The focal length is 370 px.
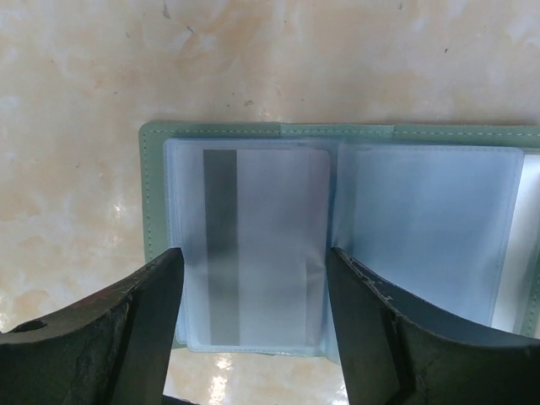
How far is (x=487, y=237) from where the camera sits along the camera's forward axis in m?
0.140

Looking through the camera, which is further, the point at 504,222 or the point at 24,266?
the point at 24,266

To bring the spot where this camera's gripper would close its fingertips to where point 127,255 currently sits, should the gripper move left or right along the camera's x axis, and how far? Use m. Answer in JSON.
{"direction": "left", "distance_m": 0.060}

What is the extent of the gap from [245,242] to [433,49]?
0.331 ft

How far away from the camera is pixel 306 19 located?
13.5 centimetres

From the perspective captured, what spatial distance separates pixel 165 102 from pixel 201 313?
90mm

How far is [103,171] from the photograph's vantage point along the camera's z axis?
159 millimetres

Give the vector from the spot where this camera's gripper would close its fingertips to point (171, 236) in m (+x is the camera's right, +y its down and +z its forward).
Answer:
(-0.036, -0.007, 0.009)

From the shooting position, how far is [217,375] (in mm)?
178

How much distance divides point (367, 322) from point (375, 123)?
78 mm

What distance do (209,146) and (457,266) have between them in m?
0.107

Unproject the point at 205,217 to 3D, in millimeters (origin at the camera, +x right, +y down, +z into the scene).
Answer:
(-26, 6, 147)

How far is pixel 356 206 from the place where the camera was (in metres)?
0.142

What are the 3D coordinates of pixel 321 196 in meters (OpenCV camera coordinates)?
(0.020, -0.002, 0.142)

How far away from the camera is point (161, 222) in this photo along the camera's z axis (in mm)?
161

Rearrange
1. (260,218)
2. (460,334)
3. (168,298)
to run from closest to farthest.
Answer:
(460,334) → (168,298) → (260,218)

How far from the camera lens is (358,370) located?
0.104 meters

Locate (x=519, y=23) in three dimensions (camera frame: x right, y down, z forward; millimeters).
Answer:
(87, -63, 128)

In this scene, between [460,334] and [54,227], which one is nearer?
[460,334]

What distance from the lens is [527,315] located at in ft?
0.485

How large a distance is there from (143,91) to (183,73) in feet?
0.061

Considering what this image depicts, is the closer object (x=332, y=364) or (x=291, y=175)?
(x=291, y=175)

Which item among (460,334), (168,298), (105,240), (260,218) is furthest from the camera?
(105,240)

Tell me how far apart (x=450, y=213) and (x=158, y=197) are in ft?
0.387

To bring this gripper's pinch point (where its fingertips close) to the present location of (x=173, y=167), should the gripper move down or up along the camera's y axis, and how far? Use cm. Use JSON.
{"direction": "up", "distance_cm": 3.6}

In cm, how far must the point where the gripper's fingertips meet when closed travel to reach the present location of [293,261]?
1.6

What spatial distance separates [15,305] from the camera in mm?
182
